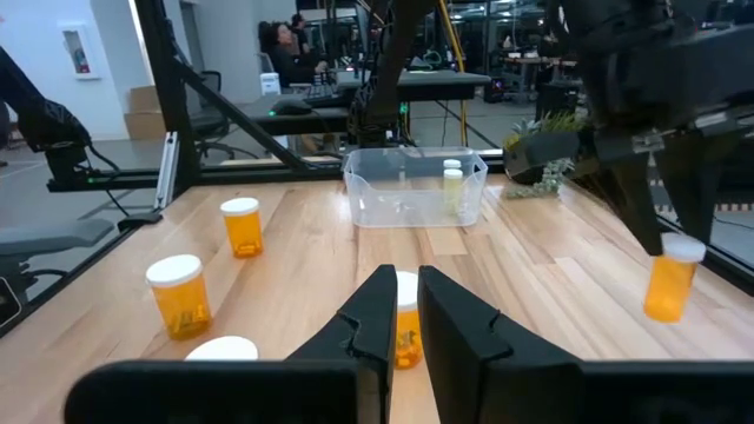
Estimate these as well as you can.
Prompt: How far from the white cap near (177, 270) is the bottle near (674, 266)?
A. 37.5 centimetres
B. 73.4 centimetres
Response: A

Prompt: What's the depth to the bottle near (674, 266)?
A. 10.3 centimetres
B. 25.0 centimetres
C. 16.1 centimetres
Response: B

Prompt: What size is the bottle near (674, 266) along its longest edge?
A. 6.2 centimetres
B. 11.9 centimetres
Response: A

